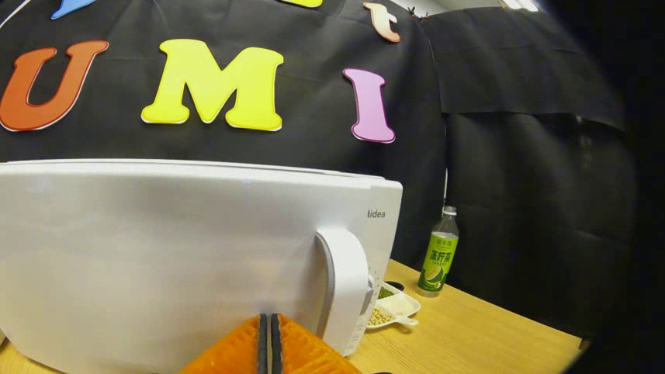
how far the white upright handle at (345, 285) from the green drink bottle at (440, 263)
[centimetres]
~41.4 centimetres
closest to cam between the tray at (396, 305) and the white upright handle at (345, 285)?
Pretty sure it's the white upright handle.
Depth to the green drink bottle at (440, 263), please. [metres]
About 0.463 metres from the camera.
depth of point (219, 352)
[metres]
Close to 0.080 metres.
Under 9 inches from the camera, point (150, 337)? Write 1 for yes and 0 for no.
1
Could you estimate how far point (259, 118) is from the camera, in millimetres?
Maybe 613 millimetres.
